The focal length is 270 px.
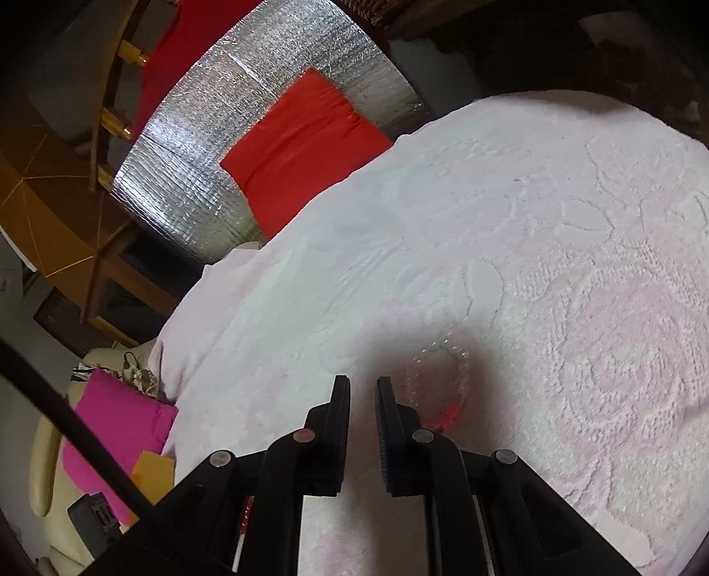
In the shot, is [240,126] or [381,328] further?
[240,126]

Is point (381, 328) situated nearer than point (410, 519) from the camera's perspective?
No

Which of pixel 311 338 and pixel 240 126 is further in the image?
pixel 240 126

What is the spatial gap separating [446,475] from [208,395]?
42.7 cm

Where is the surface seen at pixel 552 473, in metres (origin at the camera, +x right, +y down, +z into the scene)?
(0.090, 0.075, 0.087)

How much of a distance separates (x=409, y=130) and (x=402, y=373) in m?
0.811

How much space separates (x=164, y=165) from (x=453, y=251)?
0.961 meters

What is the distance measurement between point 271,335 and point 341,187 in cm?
29.8

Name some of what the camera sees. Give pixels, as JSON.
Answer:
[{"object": "clear bracelet", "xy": [460, 376]}]

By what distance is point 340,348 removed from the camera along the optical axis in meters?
0.226

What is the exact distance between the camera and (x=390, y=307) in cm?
21.4

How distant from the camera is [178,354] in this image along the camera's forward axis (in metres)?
0.550

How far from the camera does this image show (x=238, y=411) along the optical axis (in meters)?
0.287

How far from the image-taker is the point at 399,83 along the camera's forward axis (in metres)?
0.585

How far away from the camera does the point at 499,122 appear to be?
26.7 cm

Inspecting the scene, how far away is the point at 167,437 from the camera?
0.466m

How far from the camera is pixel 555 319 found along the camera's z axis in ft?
0.417

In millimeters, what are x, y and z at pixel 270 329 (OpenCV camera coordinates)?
(-112, 22, 332)
